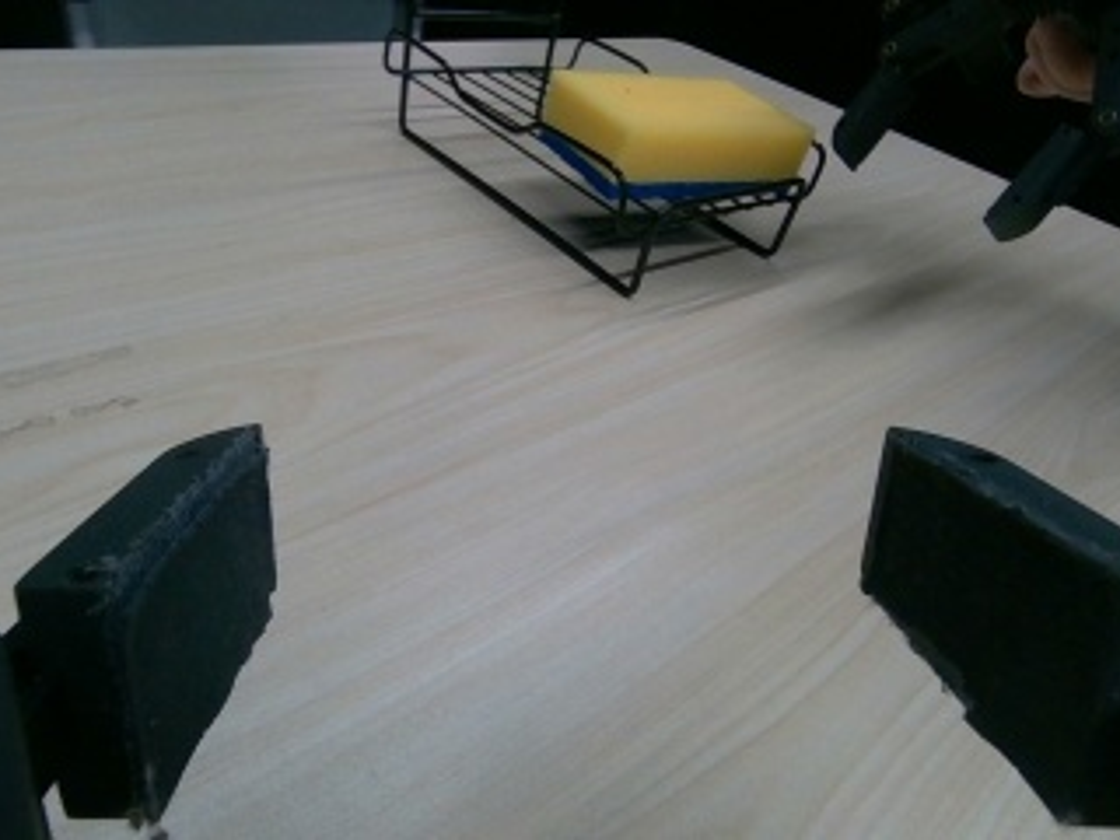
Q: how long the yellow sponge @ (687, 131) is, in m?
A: Roughly 0.128 meters at its longest.
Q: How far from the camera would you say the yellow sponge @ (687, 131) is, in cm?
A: Its depth is about 33.3 centimeters.
